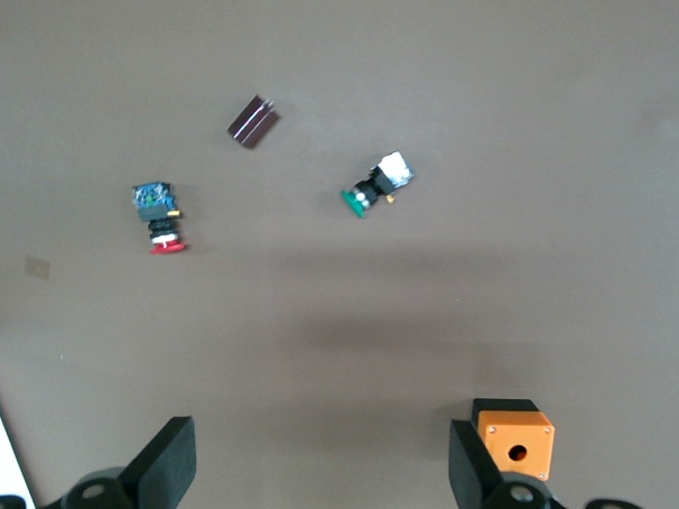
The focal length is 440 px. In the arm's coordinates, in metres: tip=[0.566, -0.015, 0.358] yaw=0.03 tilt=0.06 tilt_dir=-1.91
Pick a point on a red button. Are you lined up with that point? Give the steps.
Red button: pixel (159, 219)
Spot straight below the gripper: (348, 270)
Offset right in the image ≈ -0.212 m
Offset up in the image ≈ 0.065 m
Image right, in the arm's axes = (cos(yaw), sin(yaw)) = (cos(0.03), sin(0.03)) = (1.000, 0.030)
Image up, in the arm's axes = (-sin(yaw), cos(yaw)) = (-0.030, 1.000)
Move = offset right × image right + offset up × image up = -0.212 × (1.000, 0.030) + 0.065 × (-0.030, 1.000) = (-0.214, 0.059) m
Target = tip + move = (0.566, -0.015) + (-0.214, 0.059) = (0.352, 0.044) m
Distance to move = √((-0.214)² + 0.059²) = 0.222 m
Lined up (within 0.02 m)? 0.222 ≥ 0.02, so no
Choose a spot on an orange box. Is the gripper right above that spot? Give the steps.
Orange box: pixel (514, 437)
Spot straight below the gripper: (348, 270)
Offset right in the image ≈ 0.190 m
Offset up in the image ≈ -0.190 m
Image right, in the arm's axes = (cos(yaw), sin(yaw)) = (cos(0.03), sin(0.03)) = (1.000, 0.030)
Image up, in the arm's axes = (-sin(yaw), cos(yaw)) = (-0.030, 1.000)
Move = offset right × image right + offset up × image up = 0.190 × (1.000, 0.030) + (-0.190) × (-0.030, 1.000) = (0.196, -0.184) m
Target = tip + move = (0.566, -0.015) + (0.196, -0.184) = (0.762, -0.199) m
Distance to move = √(0.196² + (-0.184)²) = 0.269 m
Lined up (within 0.02 m)? 0.269 ≥ 0.02, so no
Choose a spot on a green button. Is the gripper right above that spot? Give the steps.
Green button: pixel (377, 188)
Spot straight below the gripper: (348, 270)
Offset right in the image ≈ 0.033 m
Offset up in the image ≈ 0.095 m
Image right, in the arm's axes = (cos(yaw), sin(yaw)) = (cos(0.03), sin(0.03)) = (1.000, 0.030)
Image up, in the arm's axes = (-sin(yaw), cos(yaw)) = (-0.030, 1.000)
Move = offset right × image right + offset up × image up = 0.033 × (1.000, 0.030) + 0.095 × (-0.030, 1.000) = (0.030, 0.096) m
Target = tip + move = (0.566, -0.015) + (0.030, 0.096) = (0.596, 0.081) m
Distance to move = √(0.030² + 0.096²) = 0.101 m
Lined up (within 0.02 m)? 0.101 ≥ 0.02, so no
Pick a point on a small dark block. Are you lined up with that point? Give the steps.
Small dark block: pixel (251, 121)
Spot straight below the gripper: (348, 270)
Offset right in the image ≈ -0.101 m
Offset up in the image ≈ 0.168 m
Image right, in the arm's axes = (cos(yaw), sin(yaw)) = (cos(0.03), sin(0.03)) = (1.000, 0.030)
Image up, in the arm's axes = (-sin(yaw), cos(yaw)) = (-0.030, 1.000)
Move = offset right × image right + offset up × image up = -0.101 × (1.000, 0.030) + 0.168 × (-0.030, 1.000) = (-0.106, 0.165) m
Target = tip + move = (0.566, -0.015) + (-0.106, 0.165) = (0.460, 0.150) m
Distance to move = √((-0.106)² + 0.165²) = 0.196 m
Lined up (within 0.02 m)? 0.196 ≥ 0.02, so no
